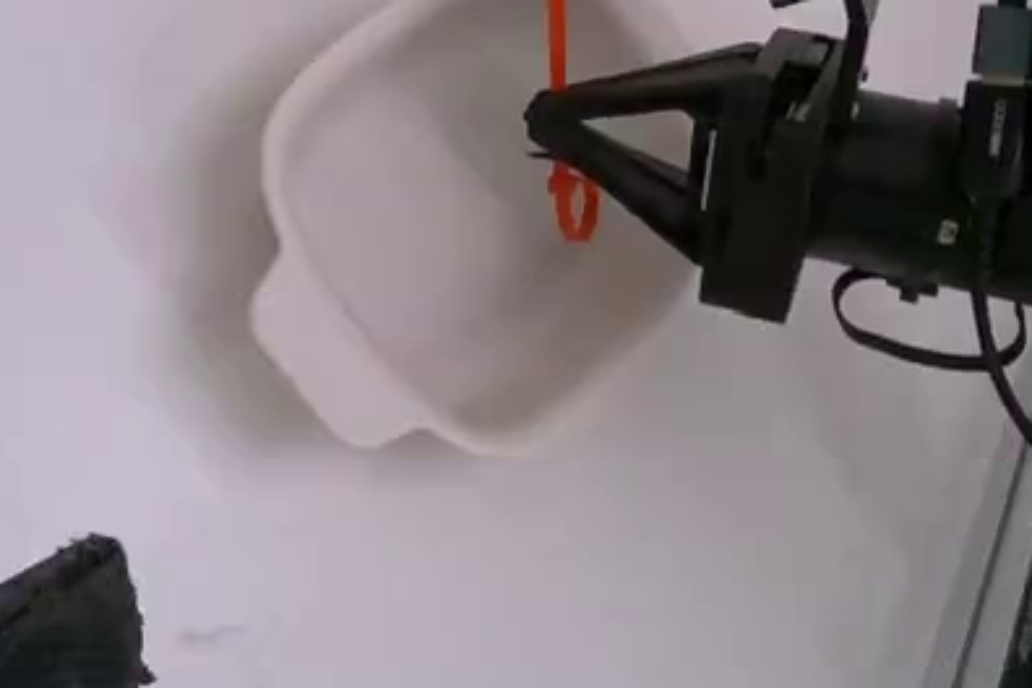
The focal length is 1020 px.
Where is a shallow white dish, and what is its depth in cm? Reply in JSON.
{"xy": [426, 301], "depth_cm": 36.0}
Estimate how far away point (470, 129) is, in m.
0.398
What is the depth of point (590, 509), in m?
0.388
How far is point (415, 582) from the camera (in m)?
0.329
